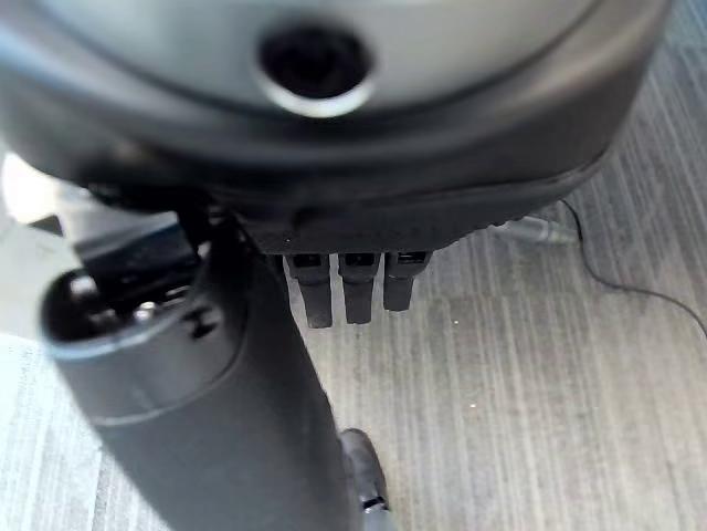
Taking depth into account, what's the distance between the surface at (565, 236) and the surface at (525, 472) (cm)? Tell me briefly. -> I'd say 45.4 centimeters.
Let me check the distance from the surface at (494, 133) to the surface at (366, 72). Measure in cm. Tell me briefly. -> They're about 2.3 centimeters apart.
Is the distance from the camera to the surface at (565, 236) smaller than the distance from the camera to the surface at (442, 506)? -> nope
